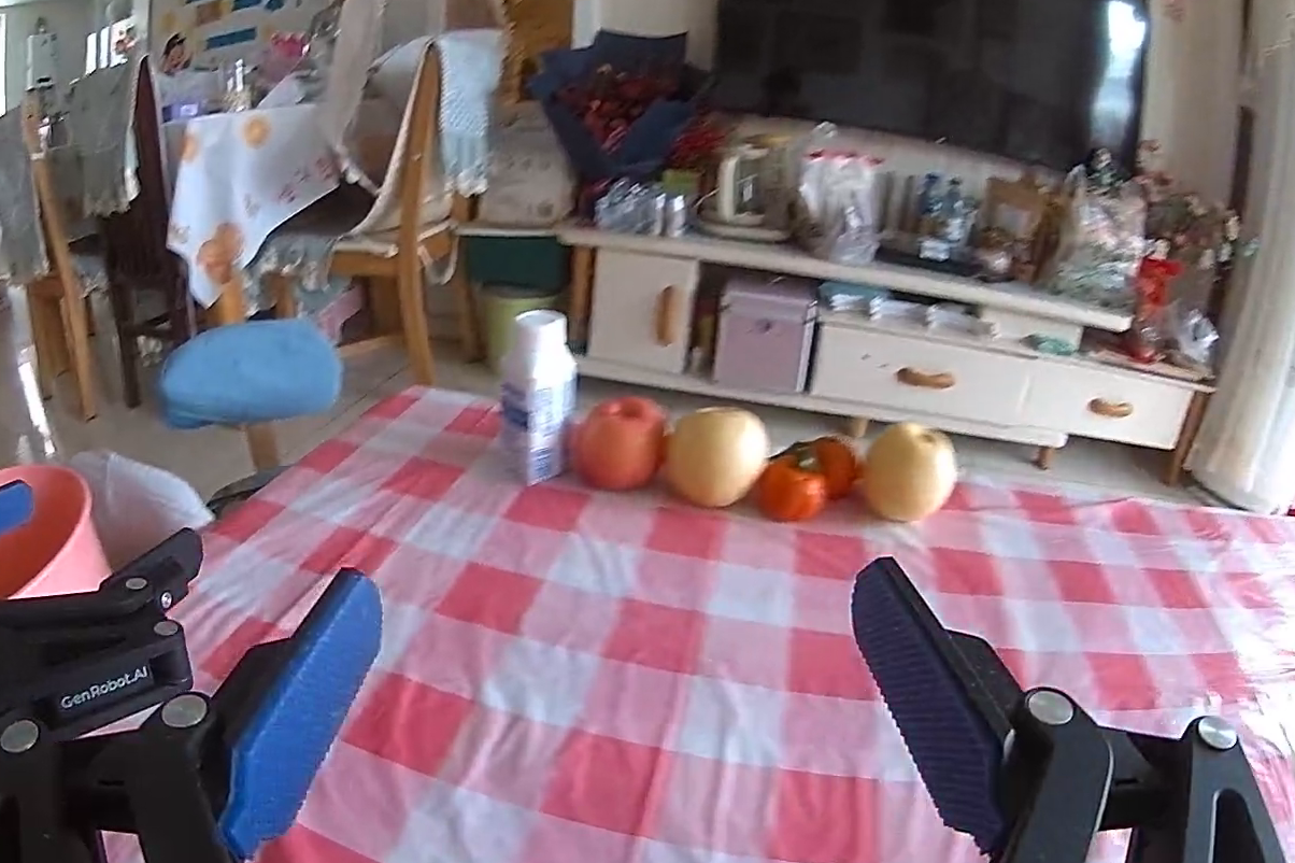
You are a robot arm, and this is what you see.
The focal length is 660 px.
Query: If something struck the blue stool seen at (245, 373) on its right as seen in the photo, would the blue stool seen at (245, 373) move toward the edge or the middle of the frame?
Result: the edge
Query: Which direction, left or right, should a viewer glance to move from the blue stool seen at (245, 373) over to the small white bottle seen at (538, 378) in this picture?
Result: right
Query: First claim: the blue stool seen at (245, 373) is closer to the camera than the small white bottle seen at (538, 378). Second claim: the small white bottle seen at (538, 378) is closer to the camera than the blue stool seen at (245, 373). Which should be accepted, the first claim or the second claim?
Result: the second claim
